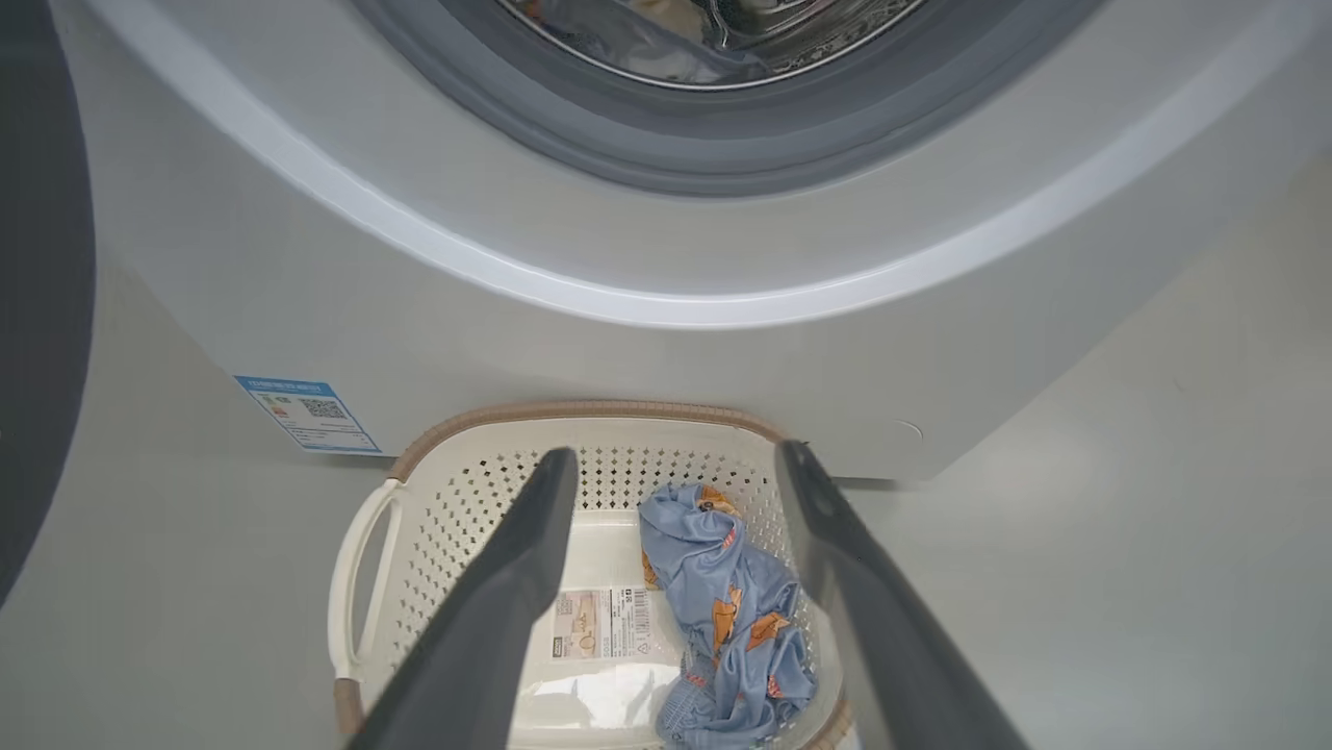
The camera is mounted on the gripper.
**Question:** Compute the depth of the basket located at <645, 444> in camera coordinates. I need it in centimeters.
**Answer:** 38.7

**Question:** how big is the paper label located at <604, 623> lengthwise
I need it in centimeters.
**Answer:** 7.5

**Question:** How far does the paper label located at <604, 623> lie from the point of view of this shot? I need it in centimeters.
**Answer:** 39.9

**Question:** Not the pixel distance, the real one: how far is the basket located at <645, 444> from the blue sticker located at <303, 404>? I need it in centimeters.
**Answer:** 25.4

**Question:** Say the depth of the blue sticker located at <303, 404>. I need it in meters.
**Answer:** 0.370

